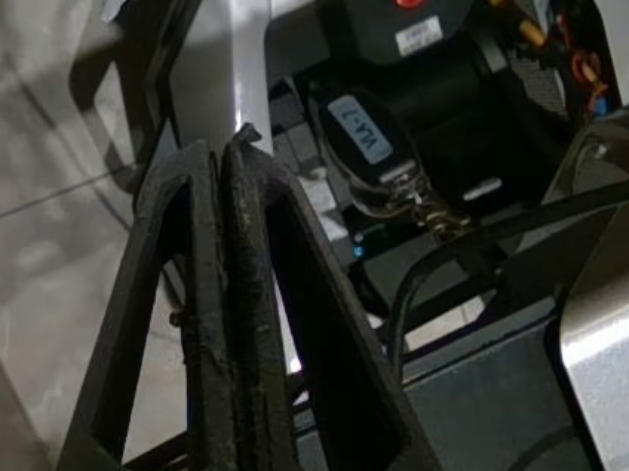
Operator: how far away is the spot at (500, 442) from the spot at (521, 366)
I need it in meters.
Robot: 0.023
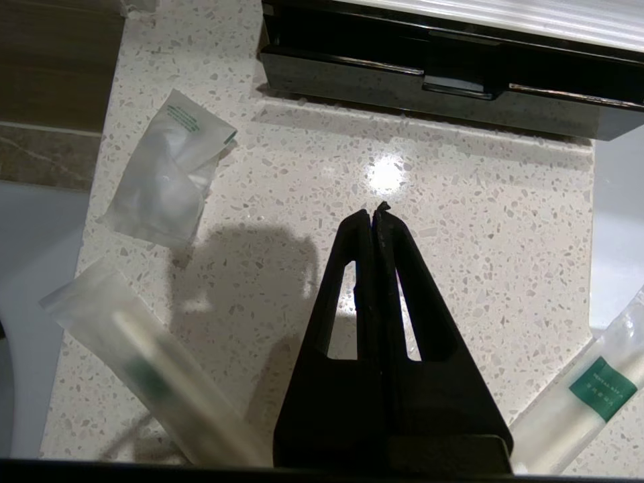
Operator: how far away is the spot at (398, 96) from the spot at (549, 316)
I need it in meters.
Robot: 0.161
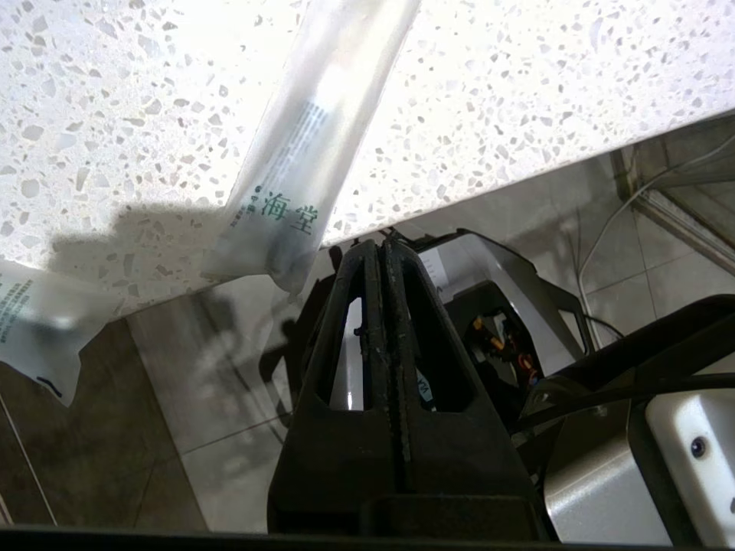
Operator: how far away is the spot at (240, 291) from the spot at (259, 46)
I need it in meters.
Robot: 0.878
